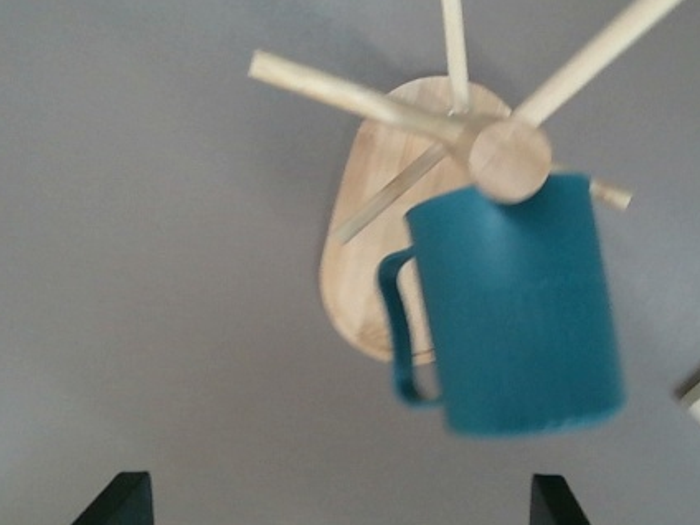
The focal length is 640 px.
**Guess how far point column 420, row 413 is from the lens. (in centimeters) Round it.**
52 cm

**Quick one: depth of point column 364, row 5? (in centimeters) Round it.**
45 cm

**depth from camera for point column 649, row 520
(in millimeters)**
531 mm

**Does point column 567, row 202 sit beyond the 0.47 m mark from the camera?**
nope

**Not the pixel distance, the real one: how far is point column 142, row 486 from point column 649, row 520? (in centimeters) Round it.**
52 cm

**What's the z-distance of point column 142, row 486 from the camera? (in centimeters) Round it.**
15 cm

